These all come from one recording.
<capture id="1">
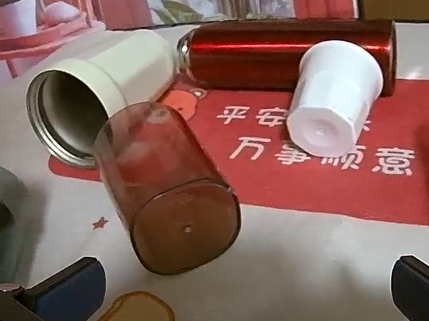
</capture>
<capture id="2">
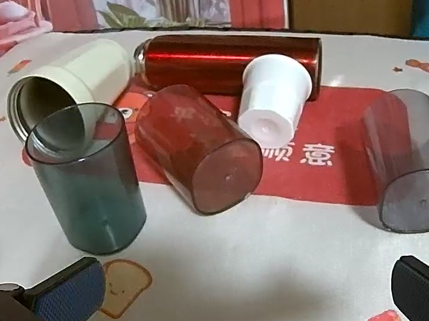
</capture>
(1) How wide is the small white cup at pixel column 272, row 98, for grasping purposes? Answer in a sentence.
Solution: That'd be about 0.055 m.
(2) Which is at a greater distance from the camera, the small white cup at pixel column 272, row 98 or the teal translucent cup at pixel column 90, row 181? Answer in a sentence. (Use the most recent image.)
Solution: That would be the small white cup.
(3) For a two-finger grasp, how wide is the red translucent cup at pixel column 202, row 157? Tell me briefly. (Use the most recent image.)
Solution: Around 0.064 m across.
